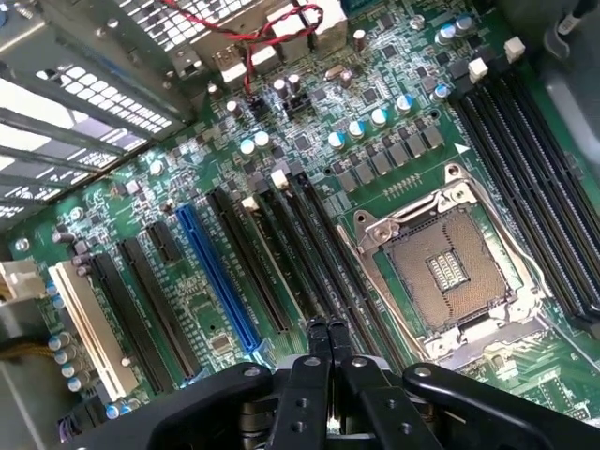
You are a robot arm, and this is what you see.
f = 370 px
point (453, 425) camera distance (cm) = 9
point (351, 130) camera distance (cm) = 20
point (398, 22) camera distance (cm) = 20
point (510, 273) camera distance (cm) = 20
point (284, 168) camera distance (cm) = 21
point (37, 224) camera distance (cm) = 23
